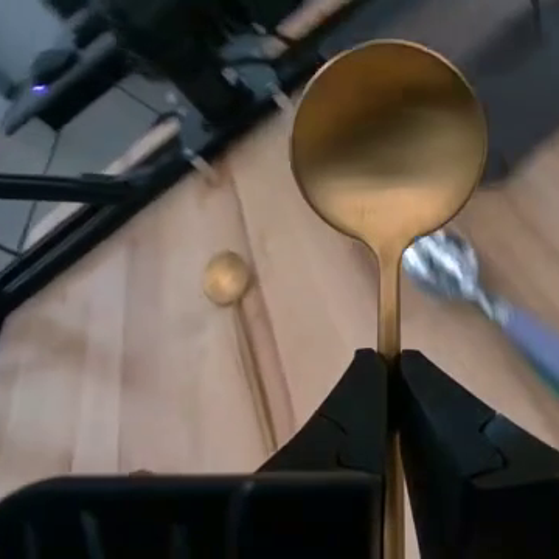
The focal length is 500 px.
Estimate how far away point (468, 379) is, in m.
0.241
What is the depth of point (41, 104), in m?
0.887
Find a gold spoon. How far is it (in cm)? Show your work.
Location: (387, 142)
Edge pixels: (291, 153), (443, 223)
Apparent size = √((443 − 291)² + (223 − 153)²) = 167 px
Physical size ≈ 3.5 cm
Distance from the camera = focal length × physical size / apparent size = 500 × 3.5 / 167 = 10.5 cm
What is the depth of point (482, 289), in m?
0.253
